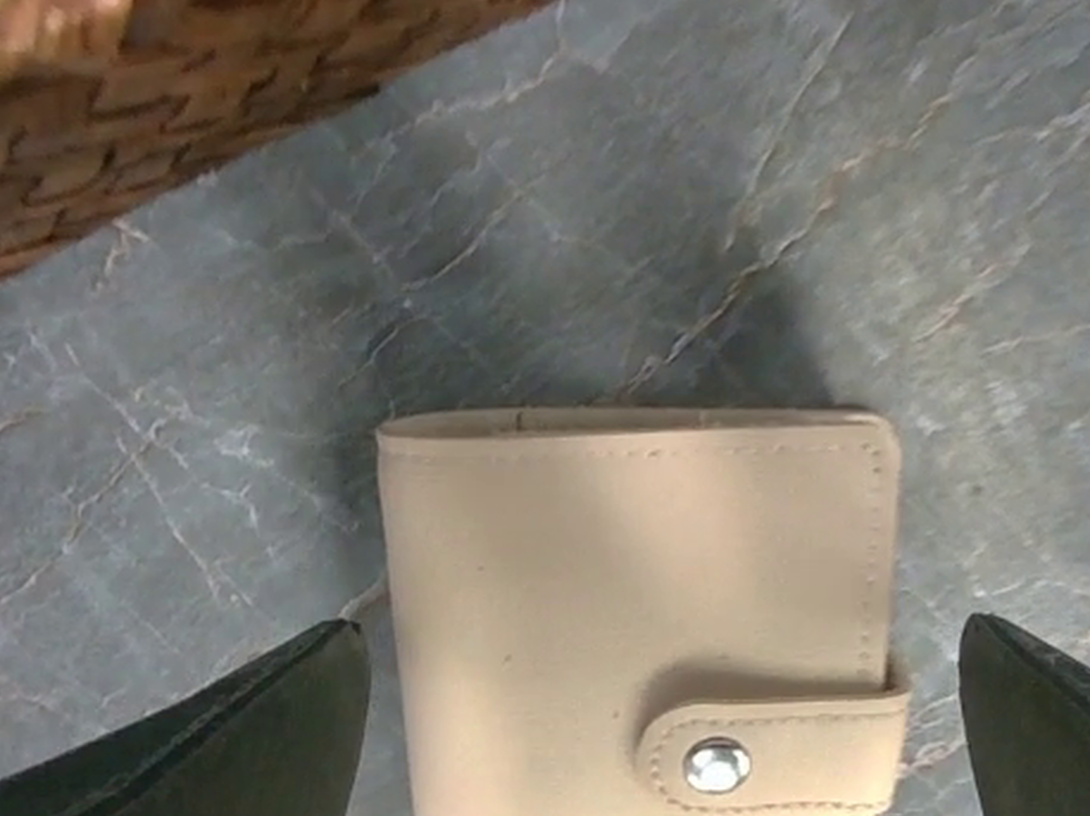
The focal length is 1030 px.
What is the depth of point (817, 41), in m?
0.14
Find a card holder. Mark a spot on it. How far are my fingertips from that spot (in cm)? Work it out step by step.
Where the fingertips would meet: at (659, 641), depth ≈ 14.9 cm
Card holder: at (646, 550), depth ≈ 14.4 cm
Ahead = object depth − fingertip depth = 14.4 − 14.9 = -0.5 cm
Right of the fingertips ≈ -0.2 cm
Down from the fingertips ≈ -1.3 cm
Distance = √(ahead² + right² + down²) = √((-0.5)² + (-0.2)² + (-1.3)²) = 1.4 cm
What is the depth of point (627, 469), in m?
0.14
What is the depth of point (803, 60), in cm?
14.5
